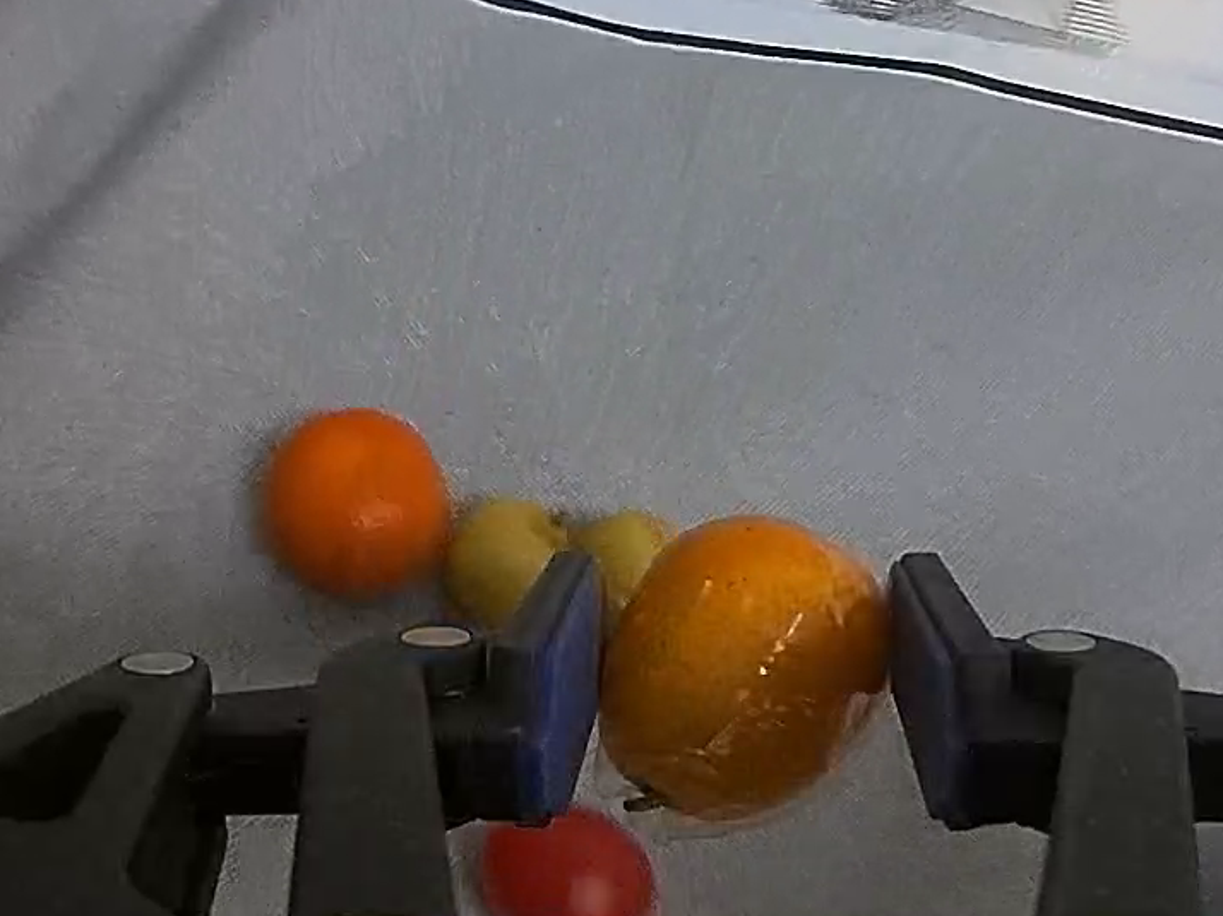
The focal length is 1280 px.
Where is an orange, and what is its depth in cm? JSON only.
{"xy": [355, 487], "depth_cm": 24.5}
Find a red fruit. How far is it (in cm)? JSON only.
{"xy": [574, 872], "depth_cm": 21.5}
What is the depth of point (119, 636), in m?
0.233
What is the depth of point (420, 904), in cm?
6.5
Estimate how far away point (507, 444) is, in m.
0.289
